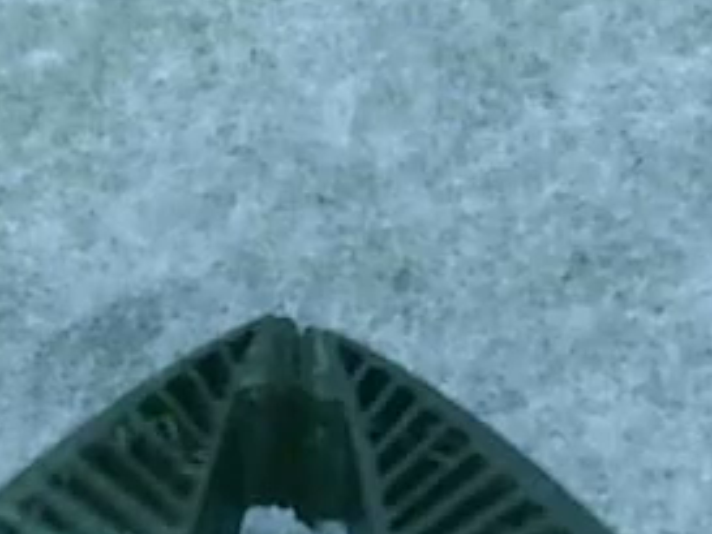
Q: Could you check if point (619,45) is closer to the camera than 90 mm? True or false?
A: false
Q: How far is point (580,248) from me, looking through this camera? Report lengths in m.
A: 0.138
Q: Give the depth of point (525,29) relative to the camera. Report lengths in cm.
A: 14.0
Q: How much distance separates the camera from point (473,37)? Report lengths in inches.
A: 5.5
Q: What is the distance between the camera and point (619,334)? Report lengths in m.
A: 0.137
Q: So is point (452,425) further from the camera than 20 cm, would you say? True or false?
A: false
